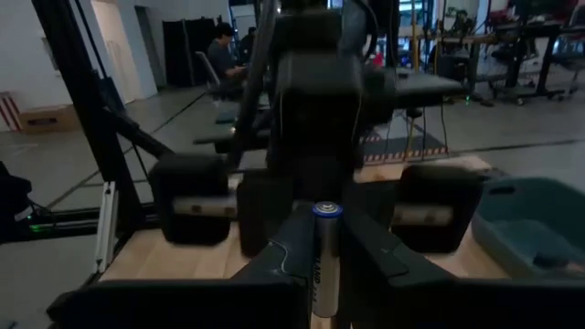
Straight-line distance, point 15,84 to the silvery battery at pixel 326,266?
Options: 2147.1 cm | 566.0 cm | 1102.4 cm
566.0 cm
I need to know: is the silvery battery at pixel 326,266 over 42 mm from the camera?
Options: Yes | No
Yes
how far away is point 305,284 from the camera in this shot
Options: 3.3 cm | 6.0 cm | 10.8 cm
6.0 cm
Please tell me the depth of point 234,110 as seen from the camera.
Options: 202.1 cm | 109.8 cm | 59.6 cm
109.8 cm
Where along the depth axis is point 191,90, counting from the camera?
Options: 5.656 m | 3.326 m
5.656 m
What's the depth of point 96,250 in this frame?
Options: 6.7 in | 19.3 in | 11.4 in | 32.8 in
19.3 in
